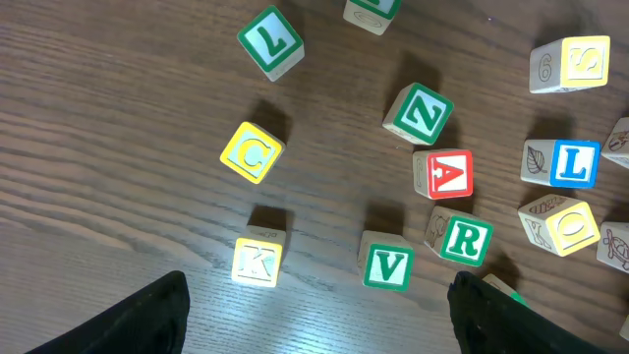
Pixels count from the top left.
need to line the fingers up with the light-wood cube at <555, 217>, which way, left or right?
right
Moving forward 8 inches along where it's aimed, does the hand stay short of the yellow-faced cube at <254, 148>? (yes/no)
no
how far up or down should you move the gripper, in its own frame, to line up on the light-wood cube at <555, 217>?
down by 1.7 inches
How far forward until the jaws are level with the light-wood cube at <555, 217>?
about 4.1 inches
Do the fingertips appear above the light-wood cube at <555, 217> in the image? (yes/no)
no
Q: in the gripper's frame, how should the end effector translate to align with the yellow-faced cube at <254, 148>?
left by 1.5 inches, up by 0.0 inches
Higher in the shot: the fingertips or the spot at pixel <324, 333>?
the fingertips
